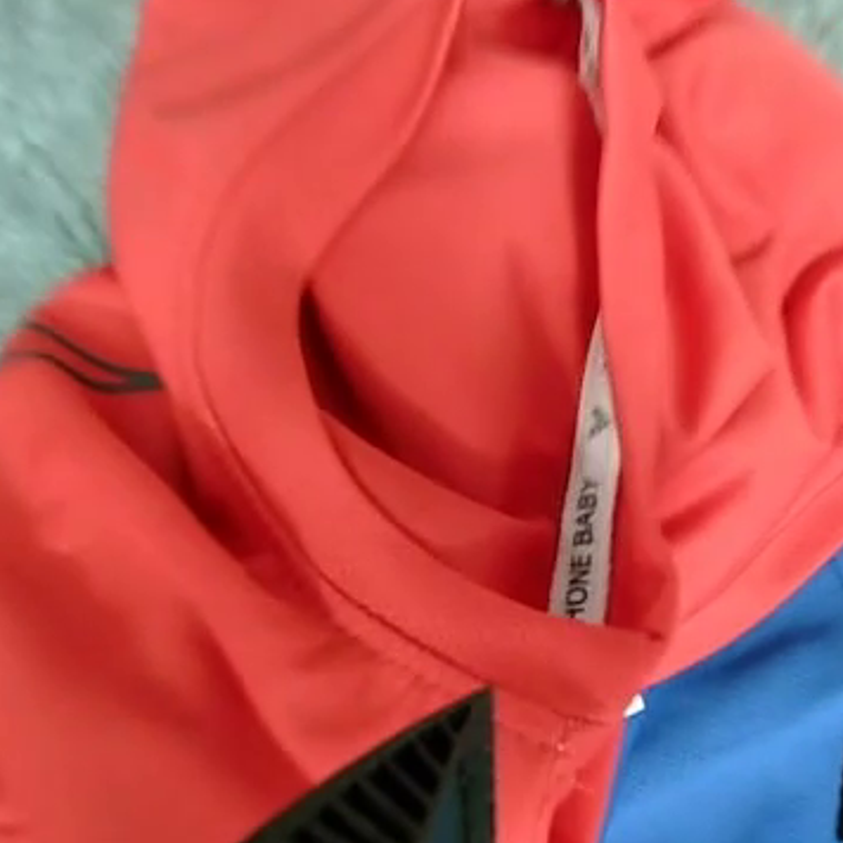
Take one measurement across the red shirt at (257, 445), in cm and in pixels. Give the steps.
True span: about 13.1 cm
Edge pixels: (17, 332), (702, 655)
Span in pixels = sqrt((702 - 17)^2 + (655 - 332)^2) = 757 px
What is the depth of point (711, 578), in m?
0.190
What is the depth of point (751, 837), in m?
0.196
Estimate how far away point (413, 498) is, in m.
0.163
